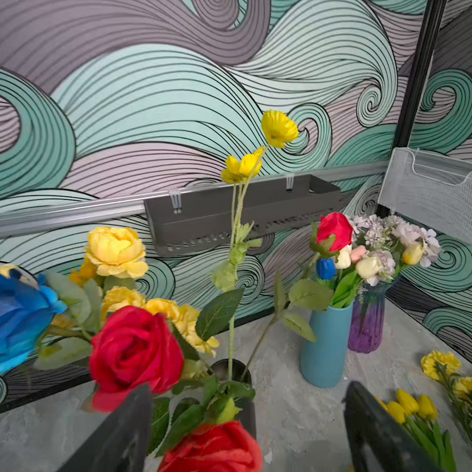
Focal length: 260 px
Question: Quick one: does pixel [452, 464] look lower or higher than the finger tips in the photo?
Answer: In the photo, pixel [452, 464] appears lower than the finger tips.

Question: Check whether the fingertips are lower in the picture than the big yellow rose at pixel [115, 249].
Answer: Yes.

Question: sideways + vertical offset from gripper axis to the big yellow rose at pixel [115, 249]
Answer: The sideways and vertical offset from the gripper's axis to the big yellow rose at pixel [115, 249] is 13.2 cm to the left and 3.8 cm down.

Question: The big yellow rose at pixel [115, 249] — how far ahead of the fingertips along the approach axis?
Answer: 16.9 cm or so.

